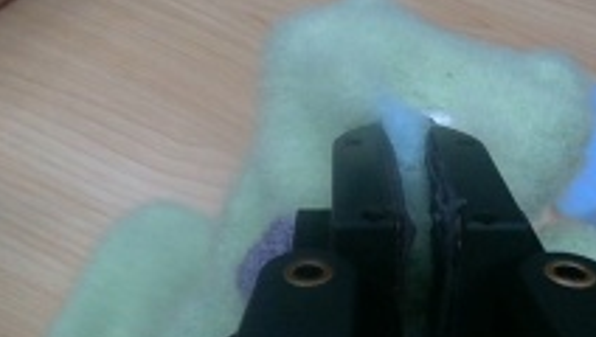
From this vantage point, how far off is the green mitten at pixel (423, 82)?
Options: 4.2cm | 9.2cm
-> 9.2cm
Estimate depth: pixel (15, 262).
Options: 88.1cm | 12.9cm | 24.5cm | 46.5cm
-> 24.5cm
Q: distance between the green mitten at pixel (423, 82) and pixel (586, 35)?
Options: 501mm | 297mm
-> 297mm
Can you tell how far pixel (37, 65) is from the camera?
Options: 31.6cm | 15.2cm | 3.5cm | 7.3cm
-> 31.6cm
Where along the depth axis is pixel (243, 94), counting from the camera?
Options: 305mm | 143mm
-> 305mm
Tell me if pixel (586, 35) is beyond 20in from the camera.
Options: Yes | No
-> No
